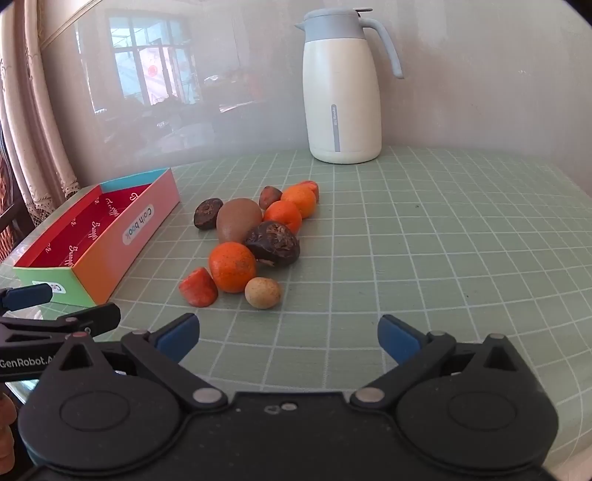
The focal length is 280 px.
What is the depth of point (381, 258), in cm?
24.3
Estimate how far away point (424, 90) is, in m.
0.43
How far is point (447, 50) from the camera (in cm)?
36.4
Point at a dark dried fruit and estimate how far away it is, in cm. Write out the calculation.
Position in the image: (272, 242)
Edges: (258, 225), (289, 264)
Size in pixels = √((289 - 258)² + (264 - 225)²) = 50 px
Actual size ≈ 4.4 cm
Distance from the camera = focal length · actual size / size in pixels = 280 · 4.4 / 50 = 24.6 cm
